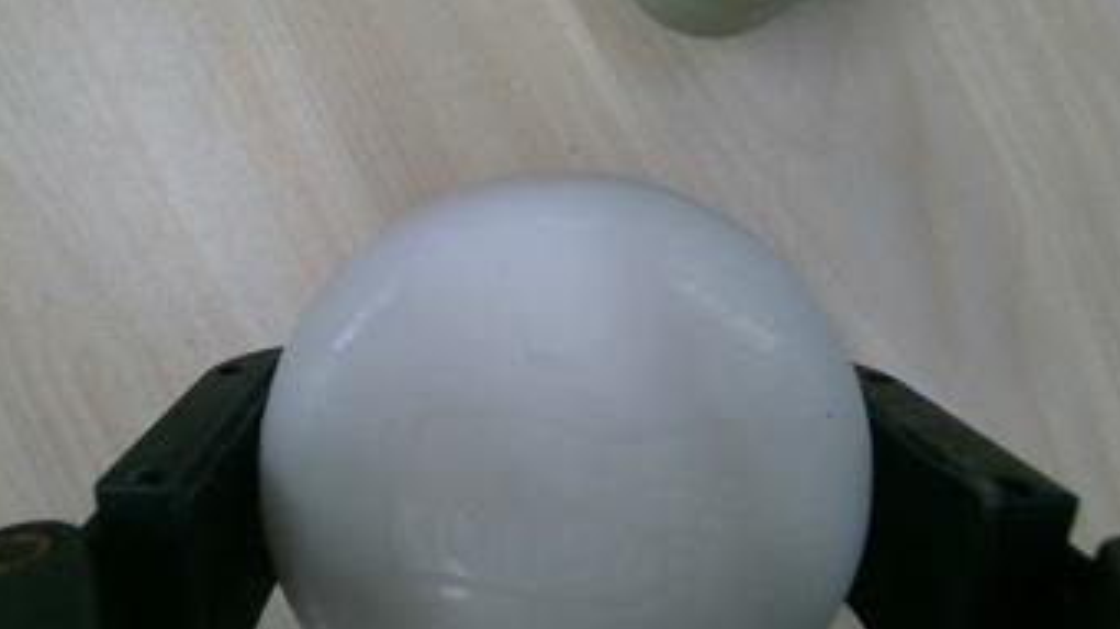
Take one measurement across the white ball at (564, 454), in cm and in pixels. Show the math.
Real size ≈ 6.1 cm
Endpoints: (265, 454), (868, 454)
Size in the image = 868 - 265 = 603 px
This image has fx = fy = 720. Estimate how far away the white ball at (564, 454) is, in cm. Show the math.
Depth = focal length * real size / size in the image = 720 * 6.1 / 603 = 7.3 cm
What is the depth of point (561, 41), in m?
0.152
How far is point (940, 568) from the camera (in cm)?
6.9
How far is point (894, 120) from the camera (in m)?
0.150
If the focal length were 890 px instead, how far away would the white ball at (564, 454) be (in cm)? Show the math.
Depth = focal length * real size / size in the image = 890 * 6.1 / 603 = 9.0 cm
